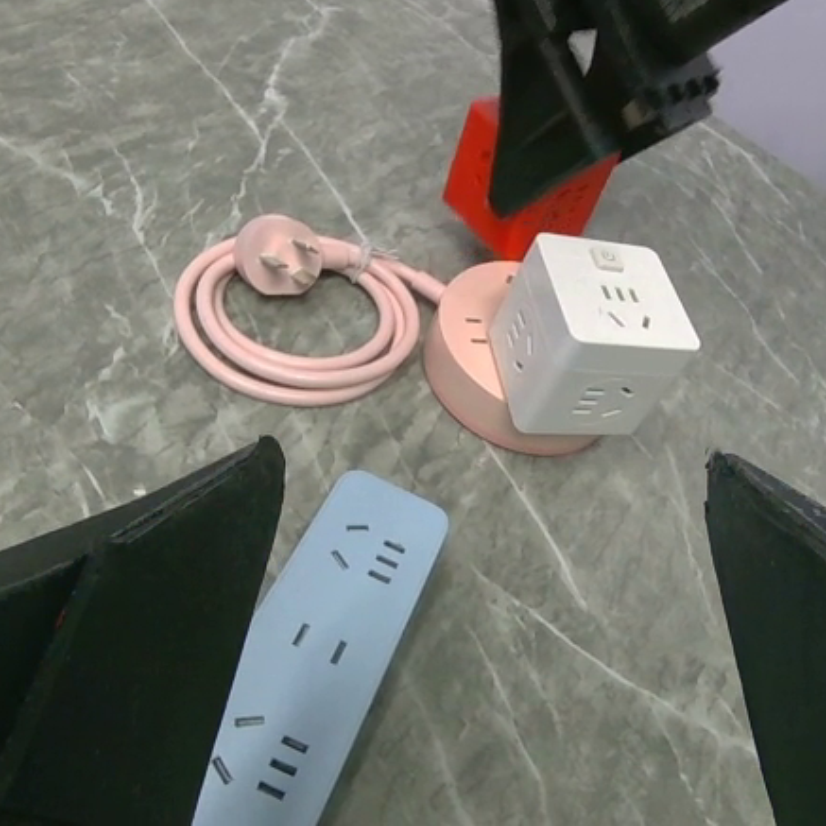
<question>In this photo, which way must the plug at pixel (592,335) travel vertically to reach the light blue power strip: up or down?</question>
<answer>down</answer>
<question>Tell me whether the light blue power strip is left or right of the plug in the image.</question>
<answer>left</answer>
